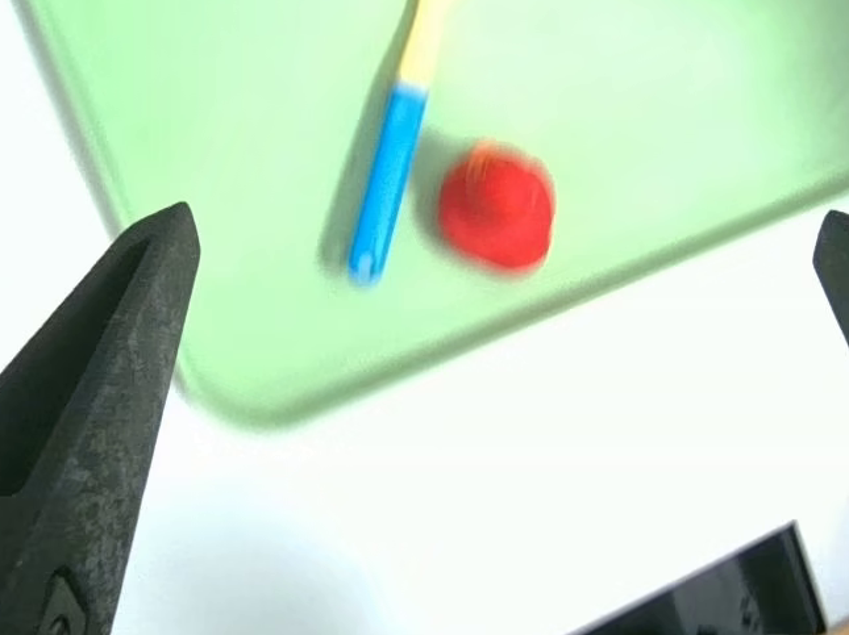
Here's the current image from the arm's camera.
9 centimeters wide hole, the small red rubber duck pass or not
(Y/N)
Y
How far do you reckon the small red rubber duck @ column 499, row 192 is from the green tray @ column 703, row 47? Reply in plain English.
Best guess: 13.2 centimeters.
Which is further off, the small red rubber duck or the green tray? Reply in plain English.
The green tray is the farther one.
